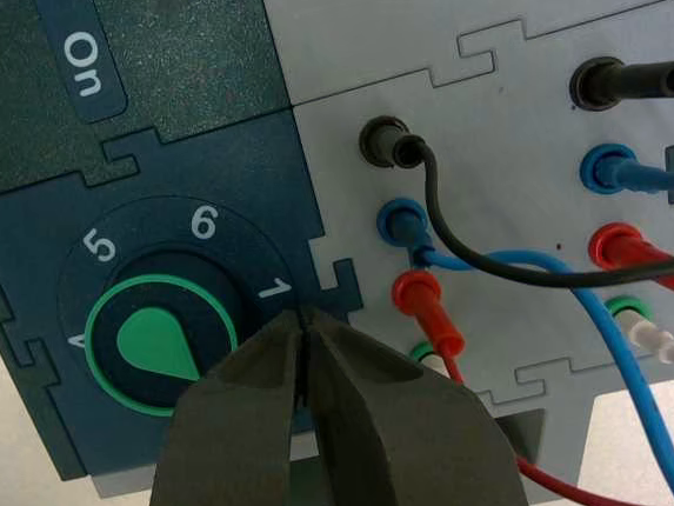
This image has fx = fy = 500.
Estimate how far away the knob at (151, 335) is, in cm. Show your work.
Physical span ≈ 4.6 cm
Opposite edges: (101, 387), (219, 267)
Span in the image = √((219 - 101)² + (387 - 267)²) = 168 px
Depth = focal length × physical span / span in the image = 500 × 4.6 / 168 = 13.7 cm
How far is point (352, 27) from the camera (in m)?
0.129
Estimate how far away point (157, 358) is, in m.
0.133
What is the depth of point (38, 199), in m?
0.144
